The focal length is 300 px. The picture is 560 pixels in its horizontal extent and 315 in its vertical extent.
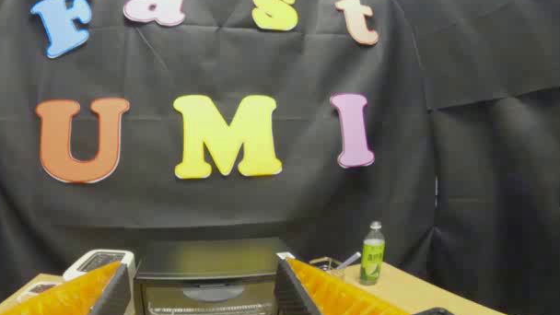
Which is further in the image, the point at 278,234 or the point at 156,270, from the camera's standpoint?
the point at 278,234

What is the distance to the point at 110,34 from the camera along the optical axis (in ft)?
2.771

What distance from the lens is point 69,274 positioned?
437 mm

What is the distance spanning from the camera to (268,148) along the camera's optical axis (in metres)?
0.994

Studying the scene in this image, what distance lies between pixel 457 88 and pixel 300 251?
967 millimetres

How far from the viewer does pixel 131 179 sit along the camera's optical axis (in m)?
0.824

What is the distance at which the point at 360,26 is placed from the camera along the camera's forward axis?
1.192m

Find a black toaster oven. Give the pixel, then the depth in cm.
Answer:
(209, 286), 45.6 cm

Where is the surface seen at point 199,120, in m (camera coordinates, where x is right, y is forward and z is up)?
(-0.255, 0.935, 0.138)

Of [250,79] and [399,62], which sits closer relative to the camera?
[250,79]

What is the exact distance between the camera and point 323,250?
1.020 m

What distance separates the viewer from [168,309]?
43.7cm

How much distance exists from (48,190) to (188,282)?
2.089ft

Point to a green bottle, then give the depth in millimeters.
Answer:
[372,254], 750 millimeters

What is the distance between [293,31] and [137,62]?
60.5 centimetres

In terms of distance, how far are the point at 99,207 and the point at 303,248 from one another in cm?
68.2

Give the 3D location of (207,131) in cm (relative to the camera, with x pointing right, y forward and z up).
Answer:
(-22.8, 93.7, 9.7)

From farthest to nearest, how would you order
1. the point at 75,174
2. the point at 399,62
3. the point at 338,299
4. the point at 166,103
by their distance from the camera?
the point at 399,62 > the point at 166,103 > the point at 75,174 > the point at 338,299

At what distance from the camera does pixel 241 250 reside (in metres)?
0.608

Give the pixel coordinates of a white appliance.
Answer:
(99,260)
